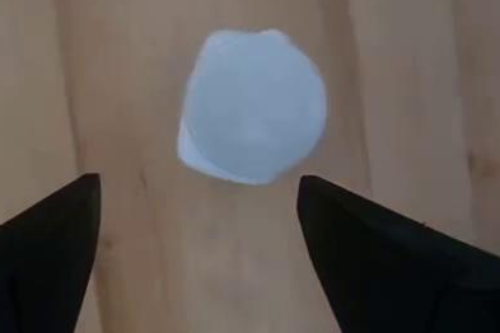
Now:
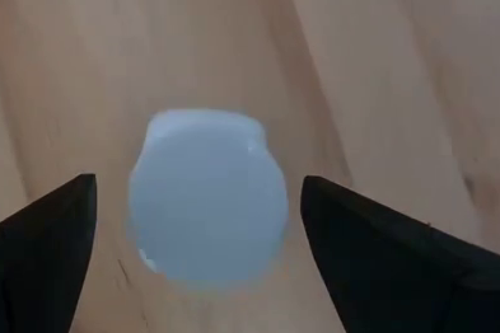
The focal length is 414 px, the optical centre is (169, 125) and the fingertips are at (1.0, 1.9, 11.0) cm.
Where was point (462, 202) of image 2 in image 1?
[460, 175]
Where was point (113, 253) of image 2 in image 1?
[138, 163]
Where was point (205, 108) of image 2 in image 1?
[248, 29]
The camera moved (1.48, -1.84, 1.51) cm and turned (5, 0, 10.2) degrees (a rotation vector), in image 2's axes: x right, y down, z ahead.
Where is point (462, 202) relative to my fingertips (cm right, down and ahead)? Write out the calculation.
Match in image 1: (460, 175)
Lens distortion: small
With the camera's turn undone = (460, 175) rotated by (-5, 0, -10.2) degrees = (470, 159)
Parallax in y = 159 - 202 = -43 px
Pixels from centre = 159 - 125 = 34 px
Depth = (focal length * move down - pixels from centre * move ahead) / parallax = (414 * (-1.84) - 34 * 1.51) / (-43) = (-761.76 - 51.34) / (-43) = -813.1 / (-43) = 18.9 cm
Right of the camera ≈ 13.6 cm
Down from the camera ≈ 3.6 cm
From the fingertips = (right, down, depth) - fingertips = (13.6, 3.6, 18.9) - (1.0, 1.9, 11.0) = (12.6, 1.7, 7.9) cm
Is that point where the fingertips would close? no
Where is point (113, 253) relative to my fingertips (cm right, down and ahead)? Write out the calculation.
Match in image 1: (138, 163)
Lens distortion: small
With the camera's turn undone = (138, 163) rotated by (-5, 0, -10.2) degrees = (148, 205)
Parallax in y = 205 - 253 = -48 px
Pixels from centre = 205 - 125 = 80 px
Depth = (focal length * move down - pixels from centre * move ahead) / parallax = (414 * (-1.84) - 80 * 1.51) / (-48) = (-761.76 - 120.8) / (-48) = -882.56 / (-48) = 18.4 cm
Right of the camera = (x - centre x) * depth / focal length = (113 - 169) * 18.4 / 414 = -2.5 cm
Down from the camera = (y - centre y) * depth / focal length = (253 - 125) * 18.4 / 414 = 5.7 cm
From the fingertips = (right, down, depth) - fingertips = (-2.5, 5.7, 18.4) - (1.0, 1.9, 11.0) = (-3.5, 3.8, 7.4) cm
Is that point where the fingertips would close? no
